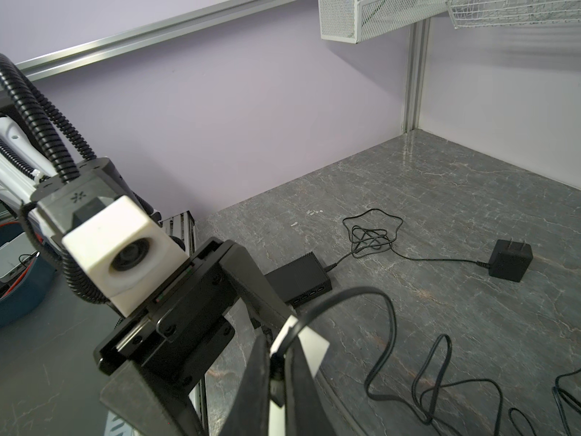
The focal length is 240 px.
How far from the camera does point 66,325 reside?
463 mm

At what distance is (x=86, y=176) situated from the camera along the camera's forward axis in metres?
0.110

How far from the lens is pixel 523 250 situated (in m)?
0.351

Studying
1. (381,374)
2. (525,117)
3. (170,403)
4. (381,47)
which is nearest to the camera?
(170,403)

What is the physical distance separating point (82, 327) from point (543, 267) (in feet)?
2.562

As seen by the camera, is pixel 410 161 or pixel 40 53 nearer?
pixel 40 53

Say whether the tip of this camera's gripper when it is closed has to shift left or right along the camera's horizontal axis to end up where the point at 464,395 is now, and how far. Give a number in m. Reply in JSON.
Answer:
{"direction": "right", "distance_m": 0.200}

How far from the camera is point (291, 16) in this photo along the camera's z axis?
531 millimetres

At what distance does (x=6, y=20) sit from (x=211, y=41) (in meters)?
0.339

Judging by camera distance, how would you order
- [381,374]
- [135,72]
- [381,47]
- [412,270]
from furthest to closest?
[381,47] > [135,72] > [412,270] > [381,374]

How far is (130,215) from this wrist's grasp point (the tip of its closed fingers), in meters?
0.081

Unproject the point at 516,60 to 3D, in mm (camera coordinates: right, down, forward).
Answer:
(448, -296, 507)

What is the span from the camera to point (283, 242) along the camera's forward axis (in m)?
0.521

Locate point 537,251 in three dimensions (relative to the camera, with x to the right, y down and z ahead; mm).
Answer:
(375, 47, 400)

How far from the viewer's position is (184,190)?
25.09 inches

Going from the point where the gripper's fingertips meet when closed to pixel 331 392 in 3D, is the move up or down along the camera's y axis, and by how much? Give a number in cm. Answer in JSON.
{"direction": "down", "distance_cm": 15.3}

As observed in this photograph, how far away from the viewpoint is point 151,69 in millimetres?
478

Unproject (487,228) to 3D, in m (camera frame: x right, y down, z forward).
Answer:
(0.340, 0.017, 0.448)

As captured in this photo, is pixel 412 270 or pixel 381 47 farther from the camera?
pixel 381 47

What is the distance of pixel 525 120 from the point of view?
52.8cm

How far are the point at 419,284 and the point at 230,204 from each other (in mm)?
509

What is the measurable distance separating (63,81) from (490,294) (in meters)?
0.803

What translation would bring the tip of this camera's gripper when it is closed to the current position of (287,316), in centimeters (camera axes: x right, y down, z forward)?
(0.5, 0.8, 5.4)

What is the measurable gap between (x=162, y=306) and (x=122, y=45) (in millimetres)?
513

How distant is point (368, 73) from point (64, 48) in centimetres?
68.5

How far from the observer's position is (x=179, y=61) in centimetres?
49.0
